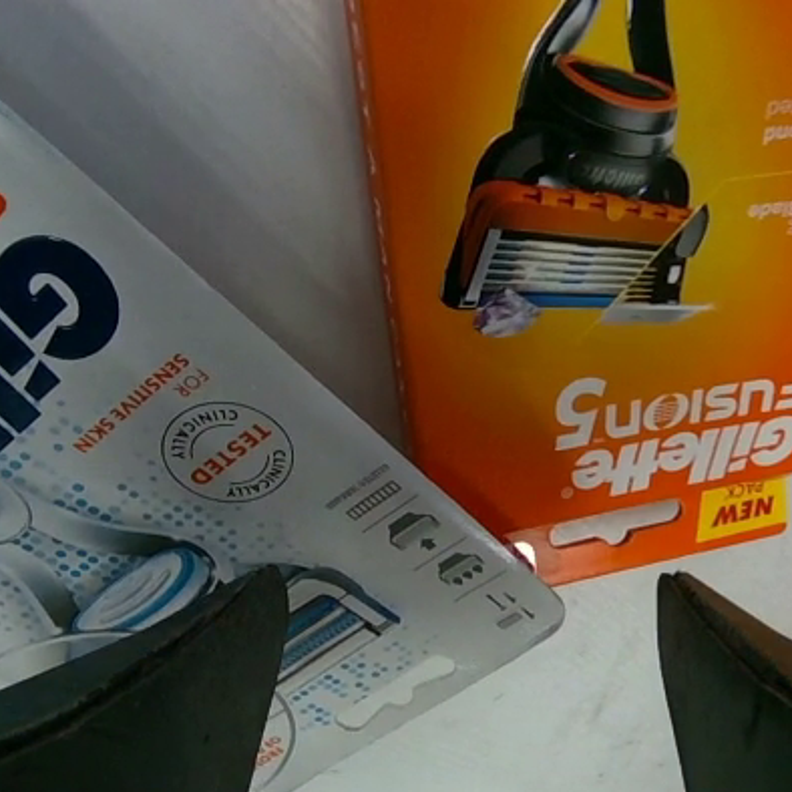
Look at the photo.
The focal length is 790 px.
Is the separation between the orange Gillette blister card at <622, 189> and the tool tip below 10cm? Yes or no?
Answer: Yes
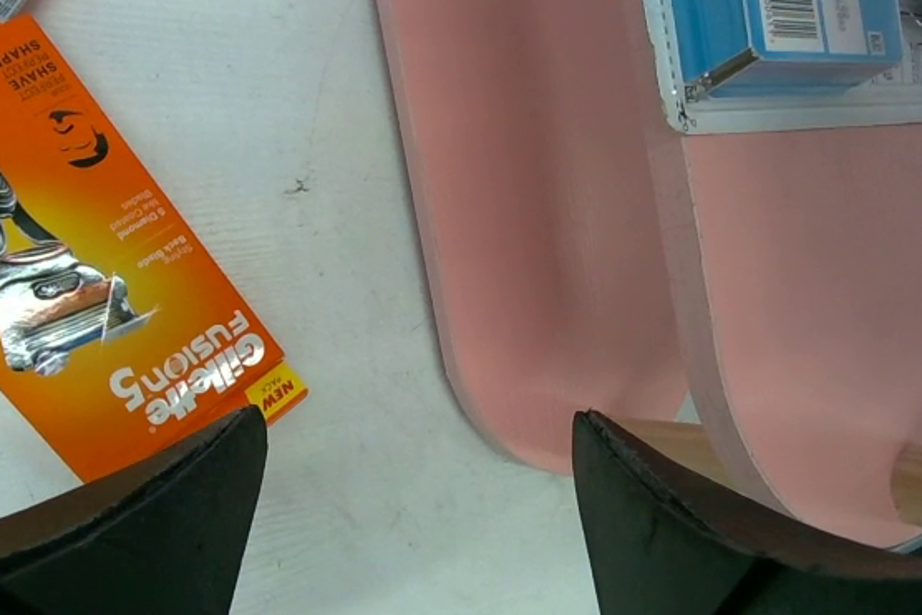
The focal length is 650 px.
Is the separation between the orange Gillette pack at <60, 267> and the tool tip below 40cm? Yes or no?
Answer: Yes
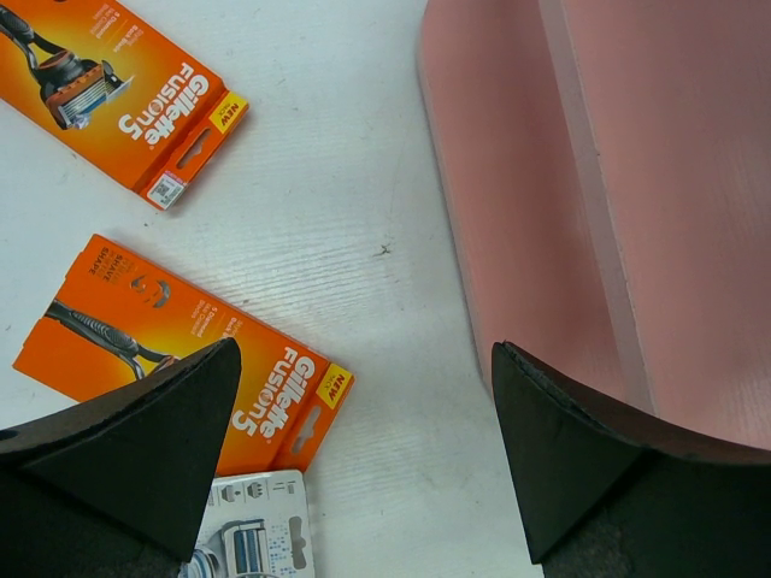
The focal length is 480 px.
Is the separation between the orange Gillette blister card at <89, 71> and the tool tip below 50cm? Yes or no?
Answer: Yes
